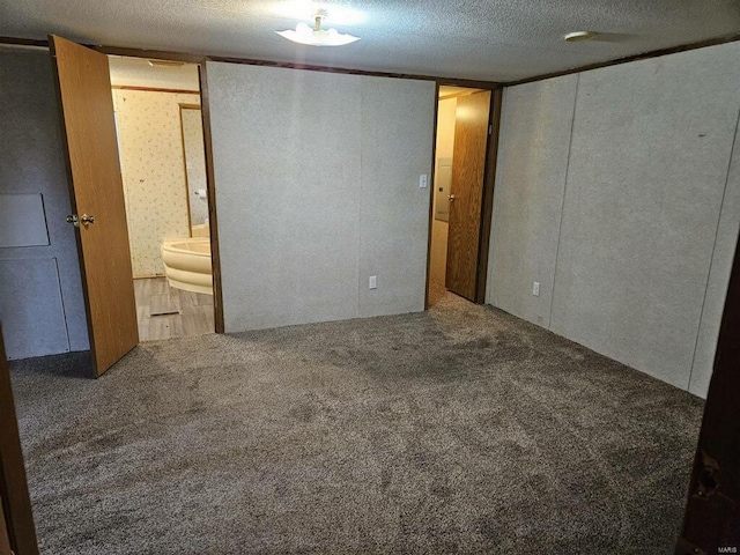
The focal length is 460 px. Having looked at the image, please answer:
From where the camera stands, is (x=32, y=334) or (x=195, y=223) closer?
(x=32, y=334)

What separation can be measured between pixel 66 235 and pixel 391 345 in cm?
248

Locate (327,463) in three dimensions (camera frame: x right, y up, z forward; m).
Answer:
(-0.20, -0.87, 2.16)

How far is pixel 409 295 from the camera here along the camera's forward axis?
4383mm

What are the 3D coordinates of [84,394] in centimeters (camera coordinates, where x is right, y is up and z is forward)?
(-171, -70, 276)

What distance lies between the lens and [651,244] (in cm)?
300

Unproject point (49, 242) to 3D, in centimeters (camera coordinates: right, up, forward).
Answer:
(-224, 25, 322)

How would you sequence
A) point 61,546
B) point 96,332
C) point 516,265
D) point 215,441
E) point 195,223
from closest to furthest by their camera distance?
point 61,546, point 215,441, point 96,332, point 516,265, point 195,223

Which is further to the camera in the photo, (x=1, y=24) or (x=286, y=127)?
(x=286, y=127)

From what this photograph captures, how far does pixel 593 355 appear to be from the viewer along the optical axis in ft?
11.2

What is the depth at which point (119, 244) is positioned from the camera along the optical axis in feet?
10.7

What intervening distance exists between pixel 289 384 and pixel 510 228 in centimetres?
252

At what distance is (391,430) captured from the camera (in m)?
2.43

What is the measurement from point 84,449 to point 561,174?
3.62 m

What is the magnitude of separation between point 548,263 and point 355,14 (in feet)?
8.30

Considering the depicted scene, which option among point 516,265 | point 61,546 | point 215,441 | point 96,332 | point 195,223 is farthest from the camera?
point 195,223

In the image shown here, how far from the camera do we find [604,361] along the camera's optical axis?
10.9ft

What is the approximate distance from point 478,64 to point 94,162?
2692 mm

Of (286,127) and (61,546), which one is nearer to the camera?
(61,546)

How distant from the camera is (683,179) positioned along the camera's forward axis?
276cm

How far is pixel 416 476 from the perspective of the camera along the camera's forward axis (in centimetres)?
208

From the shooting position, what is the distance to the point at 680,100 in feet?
9.02

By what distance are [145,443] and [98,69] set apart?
236 cm
